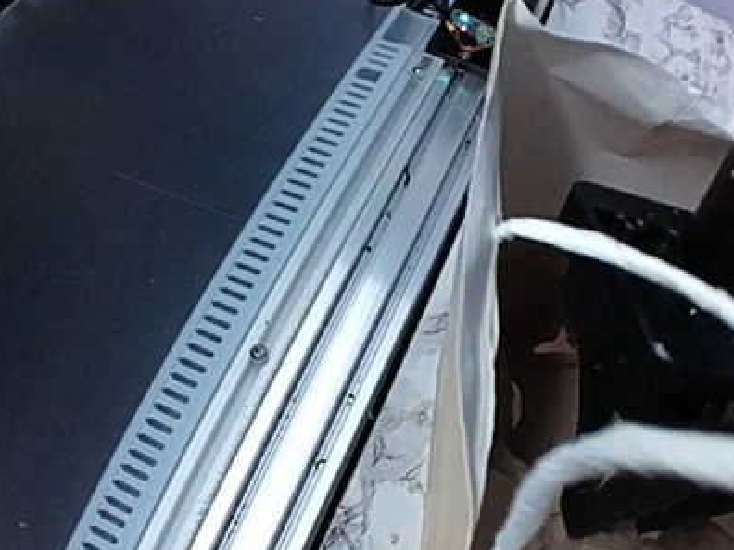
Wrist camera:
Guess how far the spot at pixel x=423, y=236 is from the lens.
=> approx. 17.2 in
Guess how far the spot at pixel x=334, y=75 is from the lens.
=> approx. 20.2 in
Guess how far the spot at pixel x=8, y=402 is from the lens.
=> approx. 14.2 in
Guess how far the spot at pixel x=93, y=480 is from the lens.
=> approx. 13.5 in
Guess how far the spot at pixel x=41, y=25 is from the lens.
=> approx. 21.2 in
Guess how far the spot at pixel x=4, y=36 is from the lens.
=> approx. 21.0 in
